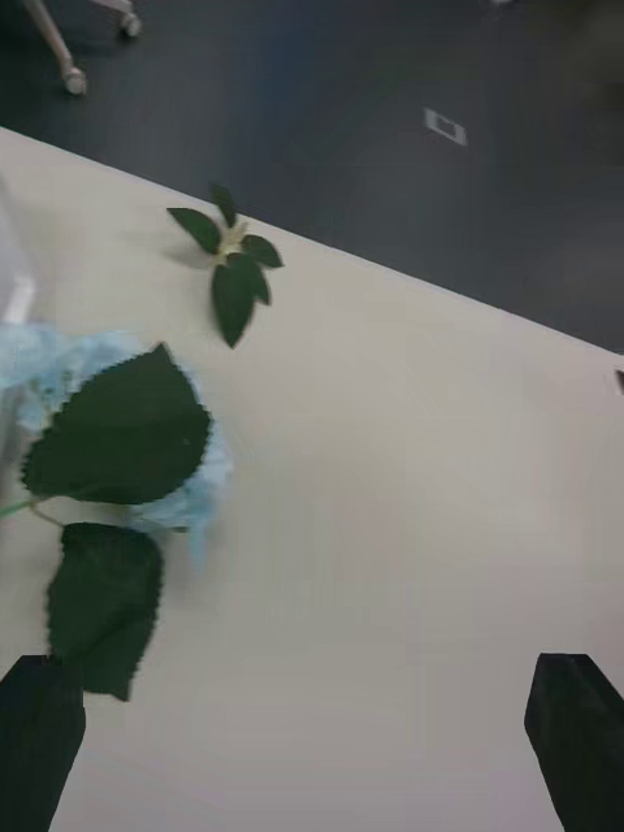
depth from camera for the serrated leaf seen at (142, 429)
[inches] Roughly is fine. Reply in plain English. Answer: Looks like 10 inches.
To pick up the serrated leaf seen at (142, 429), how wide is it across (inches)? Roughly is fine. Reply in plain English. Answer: I'd put it at 4 inches.
